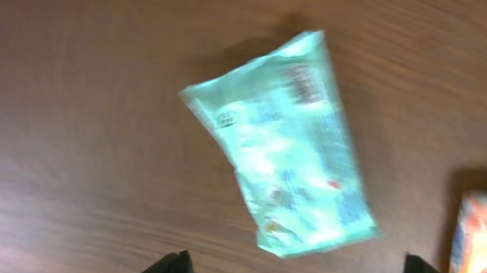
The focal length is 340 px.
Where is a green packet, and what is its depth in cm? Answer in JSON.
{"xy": [267, 110], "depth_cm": 18.4}
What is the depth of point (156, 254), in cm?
23.6
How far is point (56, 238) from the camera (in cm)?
23.6
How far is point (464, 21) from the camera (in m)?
0.203
